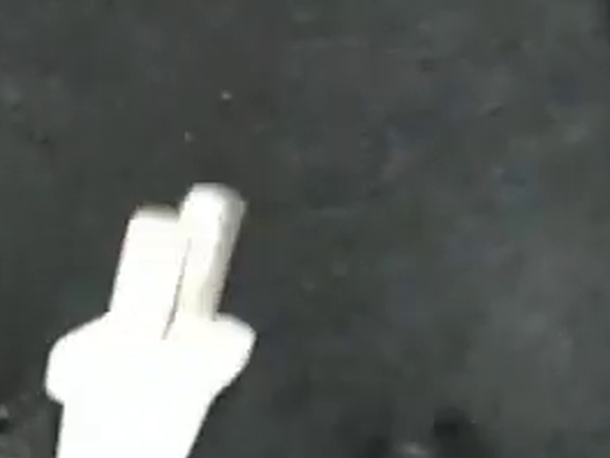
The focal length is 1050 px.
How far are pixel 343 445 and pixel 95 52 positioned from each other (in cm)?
5.5

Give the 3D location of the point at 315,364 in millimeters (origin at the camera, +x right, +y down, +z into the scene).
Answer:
(1, 16, 126)

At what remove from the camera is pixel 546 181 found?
124 millimetres

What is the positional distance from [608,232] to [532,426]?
0.024m

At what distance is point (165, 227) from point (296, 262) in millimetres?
16

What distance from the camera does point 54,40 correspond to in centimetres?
11.4

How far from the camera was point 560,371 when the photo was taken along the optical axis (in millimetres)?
129

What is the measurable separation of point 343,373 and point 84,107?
0.143ft

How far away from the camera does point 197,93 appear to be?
0.385 ft

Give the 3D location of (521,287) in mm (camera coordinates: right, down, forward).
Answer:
(24, 7, 127)

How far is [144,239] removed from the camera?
0.394 ft

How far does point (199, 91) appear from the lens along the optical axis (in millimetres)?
117

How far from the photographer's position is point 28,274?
11.9 cm

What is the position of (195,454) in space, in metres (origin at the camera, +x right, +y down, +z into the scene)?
(-0.013, 0.028, 0.127)

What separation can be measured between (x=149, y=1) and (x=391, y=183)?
3.4 cm

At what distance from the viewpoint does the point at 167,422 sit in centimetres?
12.4

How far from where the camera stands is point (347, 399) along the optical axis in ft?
0.418

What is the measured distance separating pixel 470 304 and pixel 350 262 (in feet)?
0.049
